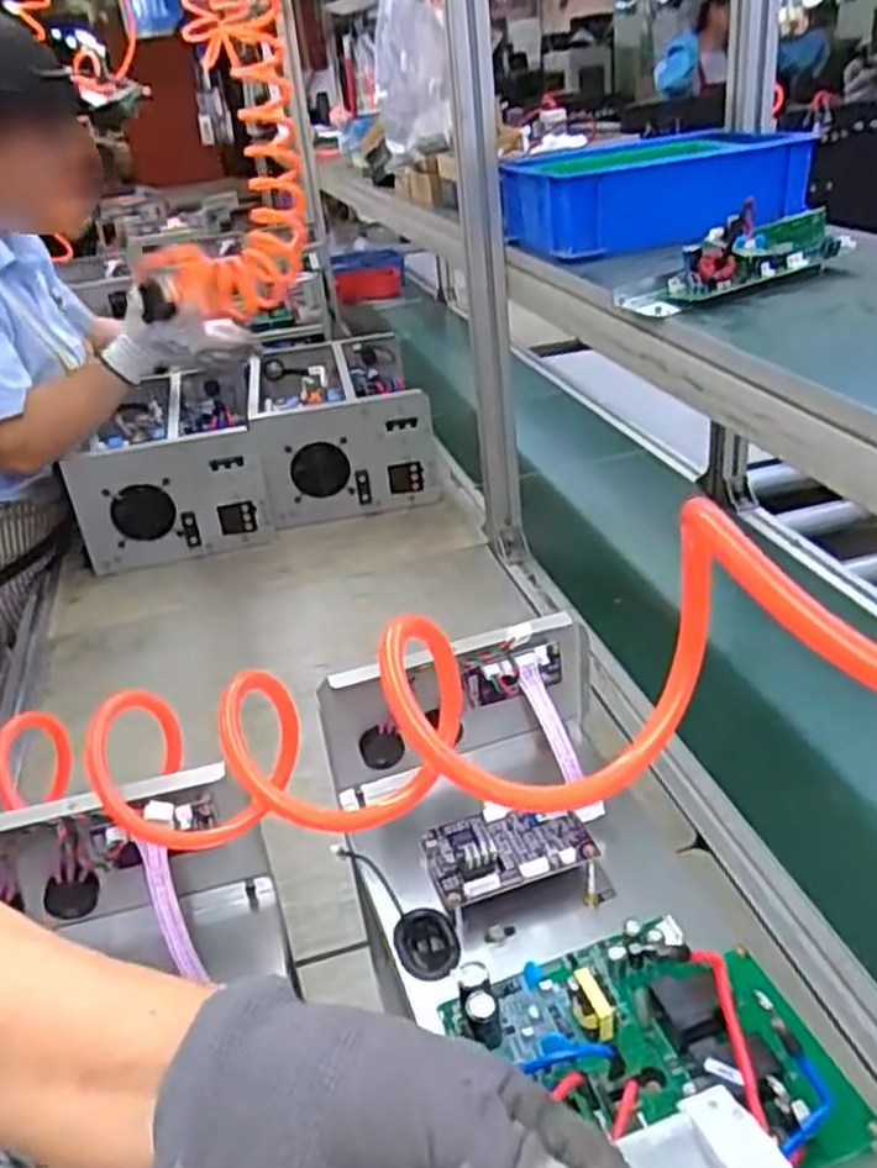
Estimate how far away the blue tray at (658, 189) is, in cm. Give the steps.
Edges: (501, 216), (811, 169)
Real size: about 35.1 cm
Size in pixels = sqrt((811 - 501)^2 + (216 - 169)^2) = 314 px
Focal length: about 900 px
Depth = focal length * real size / size in pixels = 900 * 35.1 / 314 = 100.6 cm
